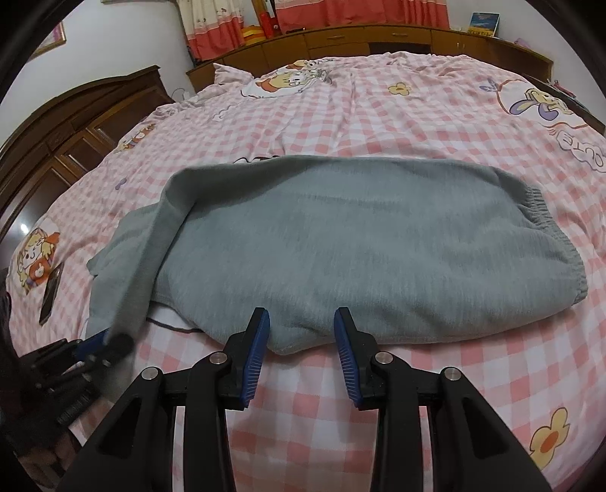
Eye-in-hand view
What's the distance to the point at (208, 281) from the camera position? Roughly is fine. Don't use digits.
sixteen centimetres
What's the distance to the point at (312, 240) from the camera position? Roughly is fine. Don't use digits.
eighteen centimetres
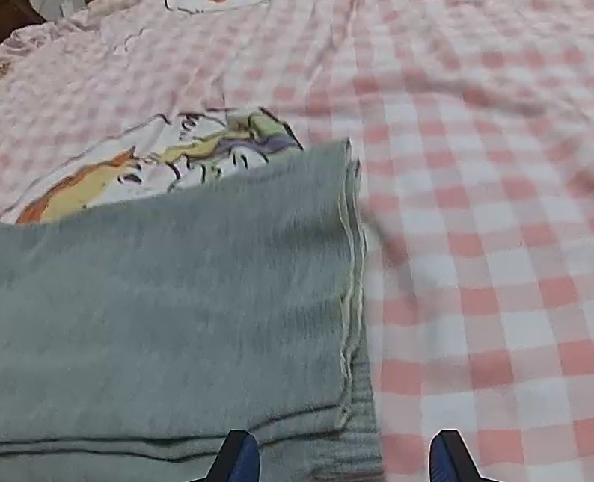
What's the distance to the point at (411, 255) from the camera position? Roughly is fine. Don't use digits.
twenty-two centimetres
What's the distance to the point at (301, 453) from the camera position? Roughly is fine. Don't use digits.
fourteen centimetres
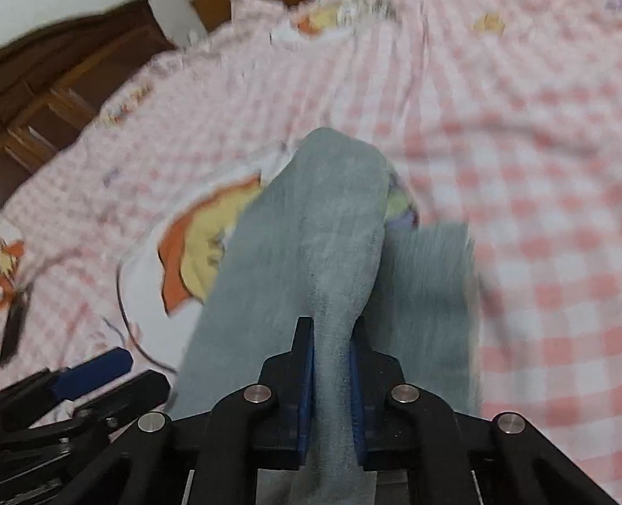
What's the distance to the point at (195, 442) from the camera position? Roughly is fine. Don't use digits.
seven centimetres
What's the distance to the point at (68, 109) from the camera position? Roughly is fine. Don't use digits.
ninety-nine centimetres
